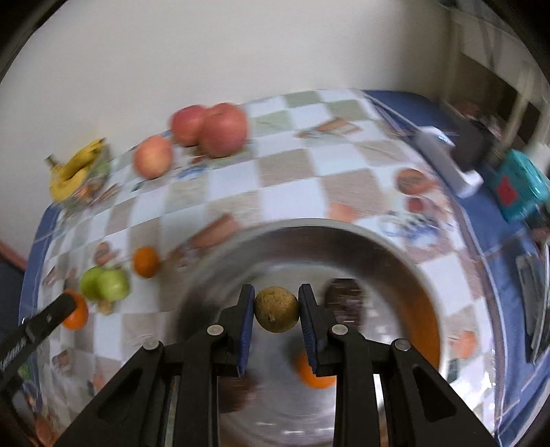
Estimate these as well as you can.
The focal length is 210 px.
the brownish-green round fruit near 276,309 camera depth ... 107 mm
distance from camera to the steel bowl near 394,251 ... 154 mm
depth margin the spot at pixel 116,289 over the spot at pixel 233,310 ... 93 mm
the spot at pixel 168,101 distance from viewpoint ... 324 mm
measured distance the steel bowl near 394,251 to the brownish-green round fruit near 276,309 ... 111 mm
